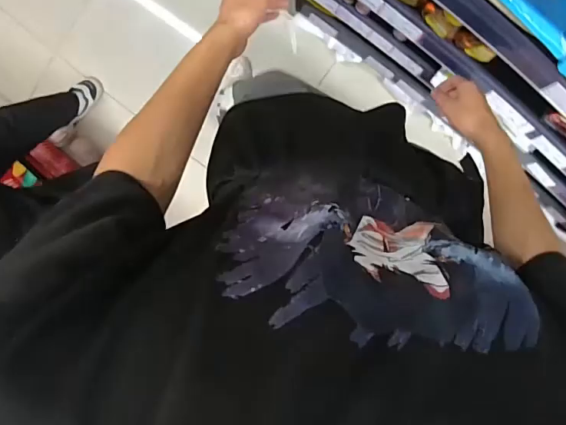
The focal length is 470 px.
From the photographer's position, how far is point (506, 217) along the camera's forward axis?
510 mm

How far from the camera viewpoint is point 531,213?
0.48m

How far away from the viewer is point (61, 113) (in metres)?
1.19

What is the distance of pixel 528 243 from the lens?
46.2 cm

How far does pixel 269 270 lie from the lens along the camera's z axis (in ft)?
0.89

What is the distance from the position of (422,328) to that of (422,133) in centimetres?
123.9

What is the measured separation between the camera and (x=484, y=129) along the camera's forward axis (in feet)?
1.86

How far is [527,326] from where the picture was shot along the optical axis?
270mm

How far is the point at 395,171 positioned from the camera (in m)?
0.48

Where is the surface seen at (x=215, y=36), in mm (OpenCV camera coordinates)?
(-77, -196, 502)

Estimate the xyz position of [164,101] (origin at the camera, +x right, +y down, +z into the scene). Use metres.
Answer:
(-0.121, -0.110, 0.461)

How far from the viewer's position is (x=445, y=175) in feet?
1.79

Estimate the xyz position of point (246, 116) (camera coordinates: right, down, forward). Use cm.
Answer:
(-4.6, -11.8, 57.3)
